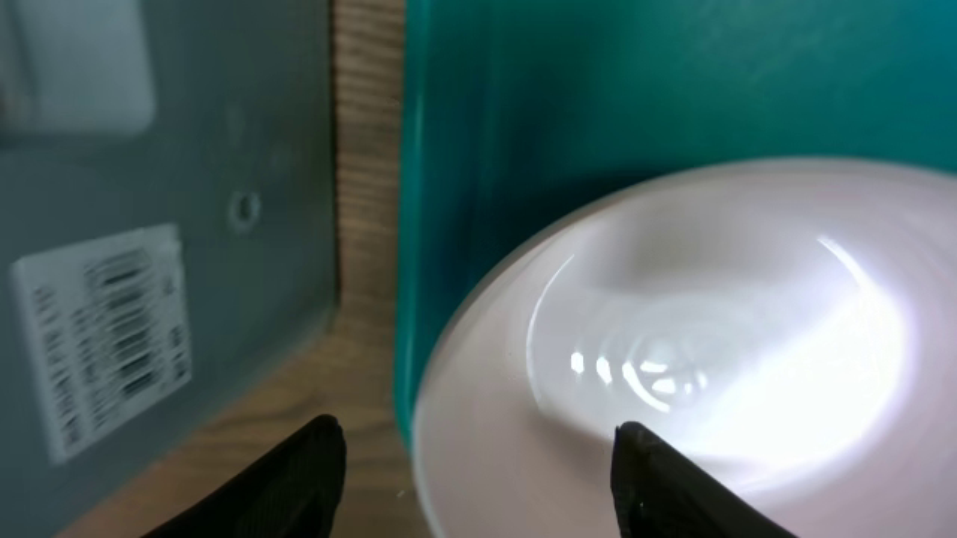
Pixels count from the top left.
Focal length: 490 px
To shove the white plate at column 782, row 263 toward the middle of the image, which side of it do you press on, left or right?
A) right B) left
A
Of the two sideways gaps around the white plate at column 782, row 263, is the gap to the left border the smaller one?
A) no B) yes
A
